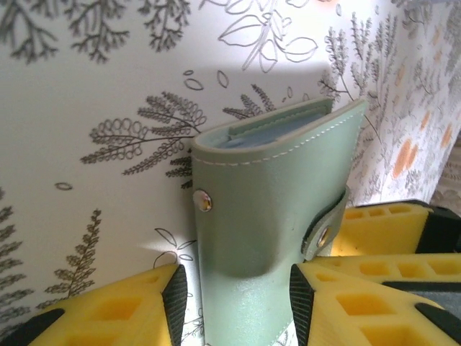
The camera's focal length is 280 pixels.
Question: how far to the holder at [266, 209] from the fingertips
Roughly is fine.
Answer: 3 centimetres

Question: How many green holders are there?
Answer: There is one green holder.

Question: Which way is the metal stud at [204, 201] from the fingertips, left or right, and how far? Roughly is fine.
Answer: left: 1 centimetre

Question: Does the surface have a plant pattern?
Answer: yes, leaves and sprigs

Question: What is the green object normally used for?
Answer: holding cards

